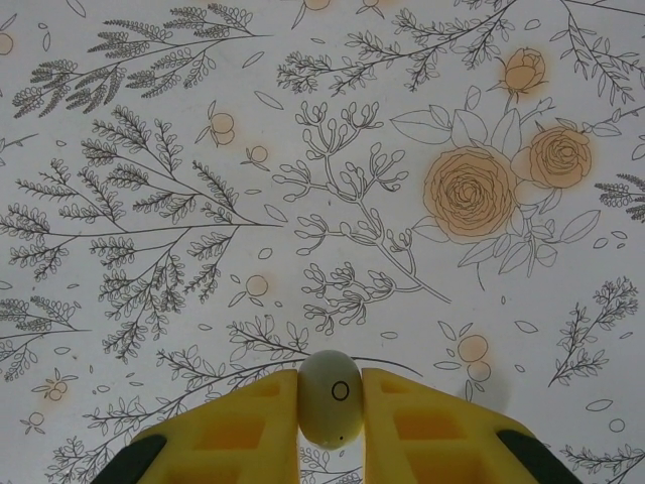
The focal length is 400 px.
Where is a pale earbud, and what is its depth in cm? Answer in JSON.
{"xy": [330, 398], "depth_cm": 8.3}
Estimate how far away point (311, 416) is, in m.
0.084
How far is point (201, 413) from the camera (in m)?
0.071
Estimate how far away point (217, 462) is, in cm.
5.8
